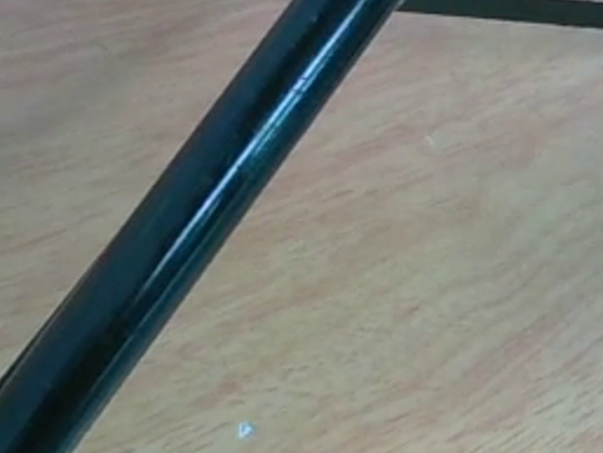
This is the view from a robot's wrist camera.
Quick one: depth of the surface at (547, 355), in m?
around 0.262 metres
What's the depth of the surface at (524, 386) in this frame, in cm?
around 25.6 centimetres
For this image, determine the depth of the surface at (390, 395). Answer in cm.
around 24.1 centimetres
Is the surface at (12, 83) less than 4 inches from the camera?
no
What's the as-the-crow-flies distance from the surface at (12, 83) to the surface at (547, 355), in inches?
around 6.4 inches
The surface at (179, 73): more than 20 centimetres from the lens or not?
yes
